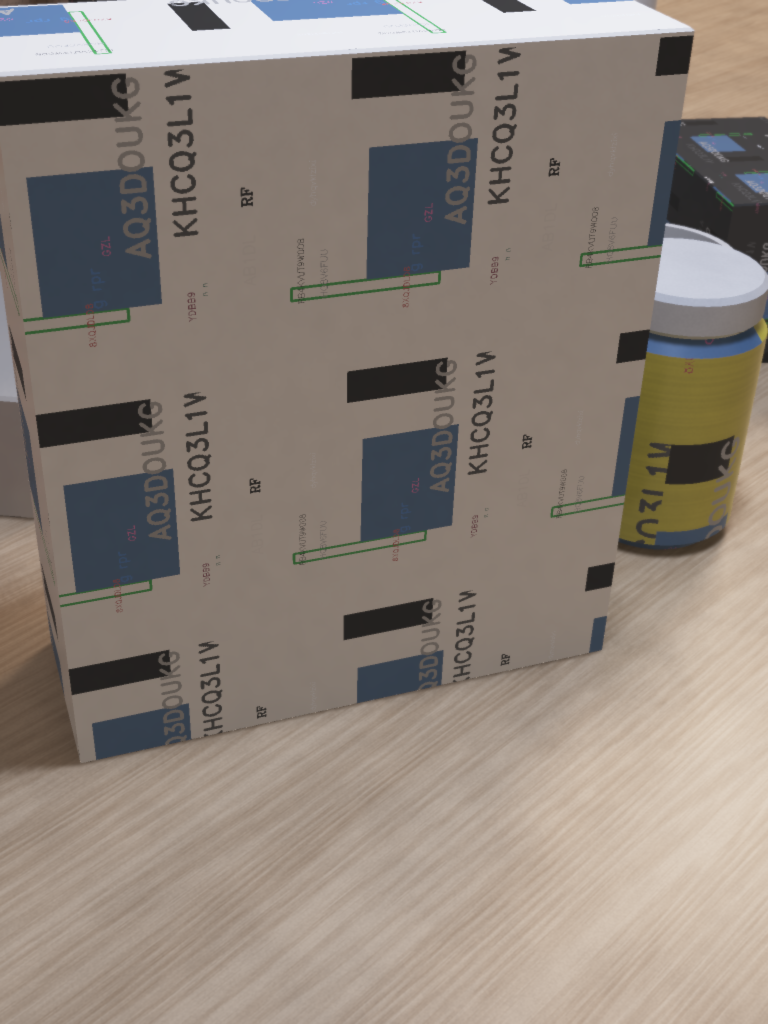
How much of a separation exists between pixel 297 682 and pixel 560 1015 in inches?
5.09

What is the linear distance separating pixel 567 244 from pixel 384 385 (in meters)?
0.06

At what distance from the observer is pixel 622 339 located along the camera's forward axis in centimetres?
38.8

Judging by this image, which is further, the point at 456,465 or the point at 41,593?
the point at 41,593

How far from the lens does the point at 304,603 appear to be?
0.40m

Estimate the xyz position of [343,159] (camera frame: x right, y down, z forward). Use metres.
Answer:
(-0.010, -0.086, 0.330)

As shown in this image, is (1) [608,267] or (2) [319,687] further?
(2) [319,687]

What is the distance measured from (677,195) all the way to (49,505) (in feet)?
1.32

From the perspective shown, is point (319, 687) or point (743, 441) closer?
point (319, 687)

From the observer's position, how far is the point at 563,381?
0.39 meters

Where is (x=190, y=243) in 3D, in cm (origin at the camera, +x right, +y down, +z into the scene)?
(-4.7, -6.5, 32.8)

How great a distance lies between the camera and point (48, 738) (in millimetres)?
413

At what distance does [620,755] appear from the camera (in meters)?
0.41

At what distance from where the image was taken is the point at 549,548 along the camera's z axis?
42.2 centimetres

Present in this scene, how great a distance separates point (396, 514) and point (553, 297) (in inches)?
3.03

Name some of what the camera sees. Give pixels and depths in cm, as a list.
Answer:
- jar [694,394]: 46.4 cm

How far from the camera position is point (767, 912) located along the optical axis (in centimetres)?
36.4

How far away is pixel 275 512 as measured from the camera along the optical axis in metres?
0.38
